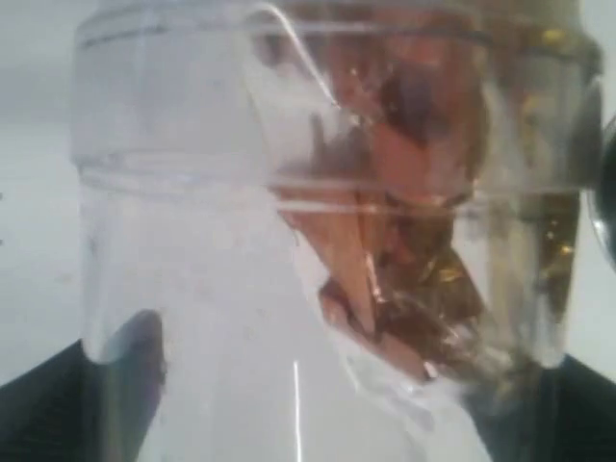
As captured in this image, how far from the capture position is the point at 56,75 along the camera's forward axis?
0.340 metres
